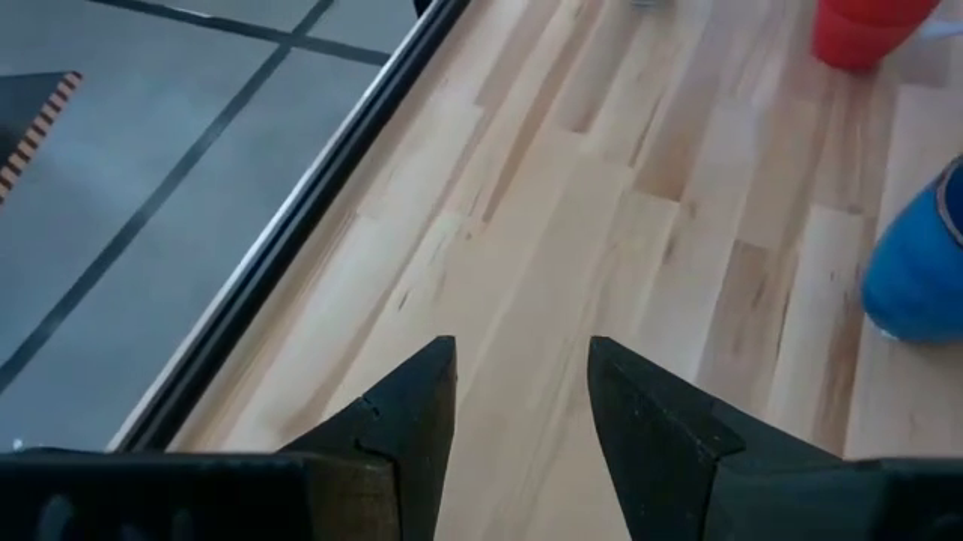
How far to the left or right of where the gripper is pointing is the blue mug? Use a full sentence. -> Centering the tool tip on the blue mug calls for a sideways translation of 22.1 cm right.
